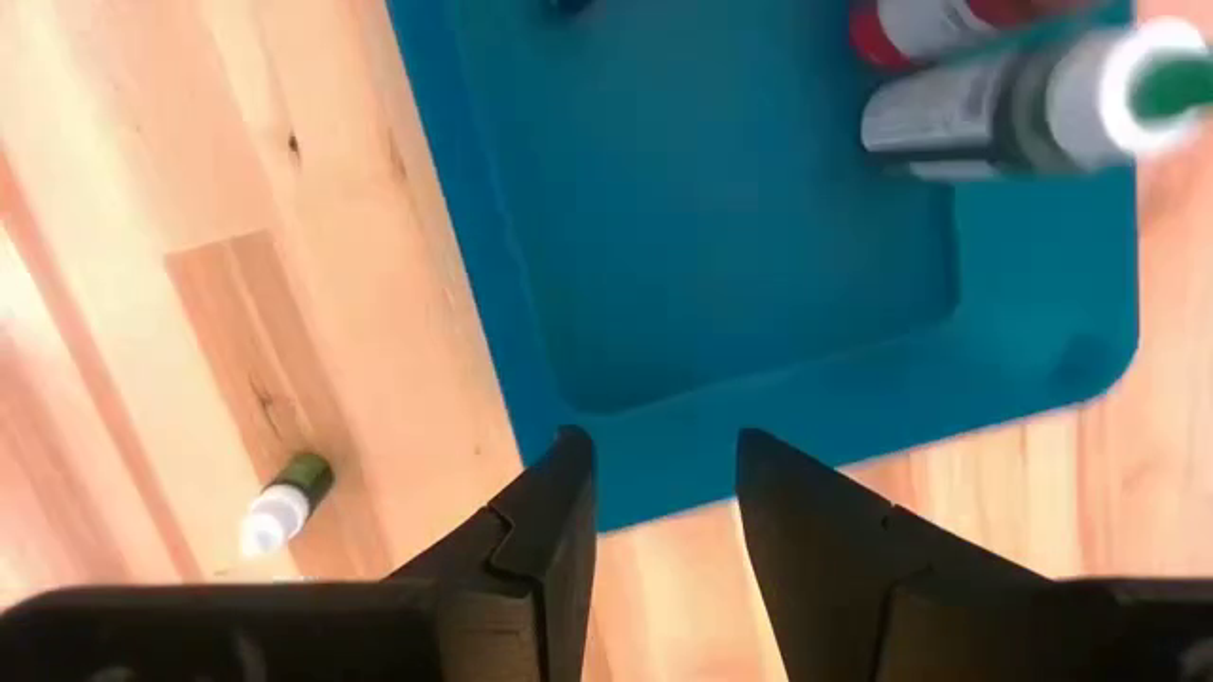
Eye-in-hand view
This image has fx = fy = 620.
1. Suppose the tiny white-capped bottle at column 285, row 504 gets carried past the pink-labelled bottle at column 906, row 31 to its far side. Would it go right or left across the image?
right
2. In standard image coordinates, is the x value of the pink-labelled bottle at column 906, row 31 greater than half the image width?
yes
